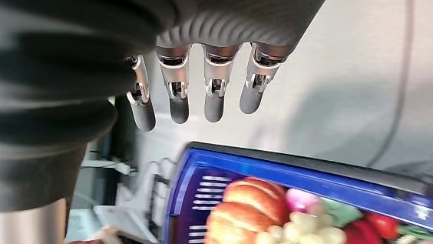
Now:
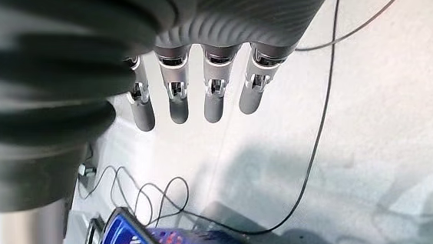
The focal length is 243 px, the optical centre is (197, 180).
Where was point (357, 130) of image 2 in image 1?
out of view
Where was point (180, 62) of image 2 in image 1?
on the gripper
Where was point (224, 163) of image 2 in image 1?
[285, 117]
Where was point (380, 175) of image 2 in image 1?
out of view
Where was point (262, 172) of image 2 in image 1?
[338, 110]
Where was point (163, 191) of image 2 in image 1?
hidden
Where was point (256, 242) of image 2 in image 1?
hidden
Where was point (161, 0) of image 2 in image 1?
on the gripper
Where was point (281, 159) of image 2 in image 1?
[361, 89]
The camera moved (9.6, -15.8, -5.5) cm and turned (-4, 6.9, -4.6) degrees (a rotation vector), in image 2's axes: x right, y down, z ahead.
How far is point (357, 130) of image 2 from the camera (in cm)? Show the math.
Same point in image 1: out of view, so can't triangulate
Depth ≈ 50.5 cm
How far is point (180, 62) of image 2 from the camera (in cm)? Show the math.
Same point in image 1: it moves with the camera, so can't triangulate
Depth ≈ 13.5 cm
